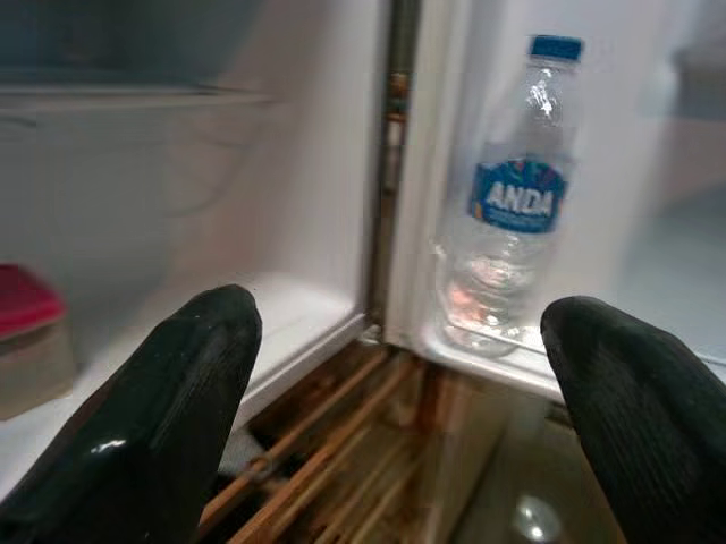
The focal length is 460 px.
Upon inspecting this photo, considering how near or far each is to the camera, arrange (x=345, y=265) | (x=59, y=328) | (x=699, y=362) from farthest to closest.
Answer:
1. (x=345, y=265)
2. (x=59, y=328)
3. (x=699, y=362)

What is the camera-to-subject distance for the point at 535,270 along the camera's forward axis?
35.2 cm

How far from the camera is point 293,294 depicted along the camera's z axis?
44.8cm

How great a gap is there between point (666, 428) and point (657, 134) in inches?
13.22

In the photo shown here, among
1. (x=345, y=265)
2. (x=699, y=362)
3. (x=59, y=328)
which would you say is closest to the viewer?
(x=699, y=362)

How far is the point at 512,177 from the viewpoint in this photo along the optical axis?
310mm

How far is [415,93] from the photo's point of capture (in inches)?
12.63

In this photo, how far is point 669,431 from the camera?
6.3 cm

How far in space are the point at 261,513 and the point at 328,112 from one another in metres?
0.30

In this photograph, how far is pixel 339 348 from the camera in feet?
1.38

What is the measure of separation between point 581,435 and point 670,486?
21mm

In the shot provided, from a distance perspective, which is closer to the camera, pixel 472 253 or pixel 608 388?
pixel 608 388

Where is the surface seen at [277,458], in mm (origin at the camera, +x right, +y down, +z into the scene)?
(-66, 139, 341)

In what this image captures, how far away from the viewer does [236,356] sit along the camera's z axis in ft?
0.27

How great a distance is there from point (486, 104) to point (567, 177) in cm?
7.6

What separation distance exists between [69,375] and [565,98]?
39.2cm

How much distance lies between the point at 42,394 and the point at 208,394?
30.0cm

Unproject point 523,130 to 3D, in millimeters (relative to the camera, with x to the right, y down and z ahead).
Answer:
(107, -96, 314)

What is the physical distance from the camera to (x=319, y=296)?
1.435ft

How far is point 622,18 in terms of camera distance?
30.5 centimetres

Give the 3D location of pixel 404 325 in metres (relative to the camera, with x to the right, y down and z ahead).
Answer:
(0.032, 0.046, 0.395)

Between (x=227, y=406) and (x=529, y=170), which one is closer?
(x=227, y=406)
